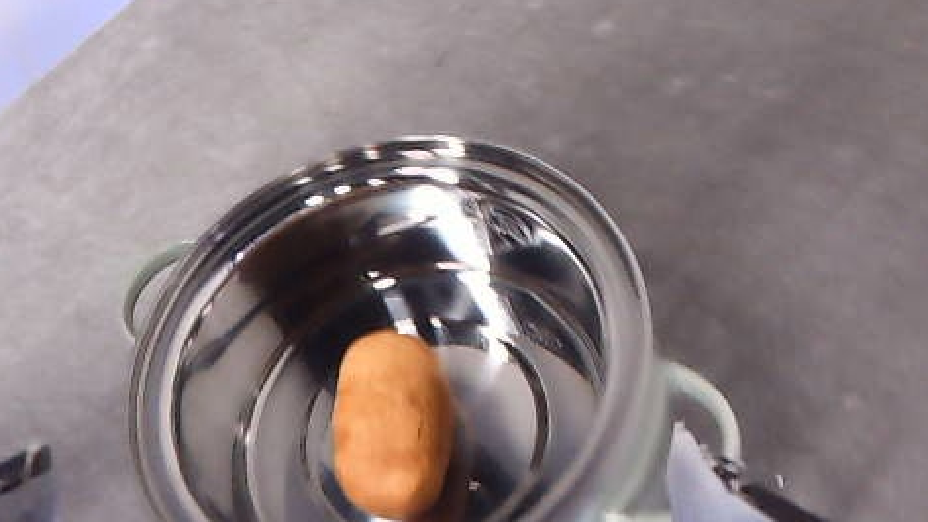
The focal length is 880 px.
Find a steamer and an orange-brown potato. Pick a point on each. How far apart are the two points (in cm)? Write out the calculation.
Steamer: pixel (150, 401), depth ~ 41.1 cm
Orange-brown potato: pixel (393, 422), depth ~ 39.9 cm
Offset across the image ~ 11.3 cm
Depth offset = 41.1 - 39.9 = 1.2 cm
Distance = sqrt(offset across the image**2 + depth offset**2) = sqrt(11.3**2 + 1.2**2) = 11.4 cm
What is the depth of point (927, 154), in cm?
51.4
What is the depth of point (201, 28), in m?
0.80
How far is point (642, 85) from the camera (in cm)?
60.7
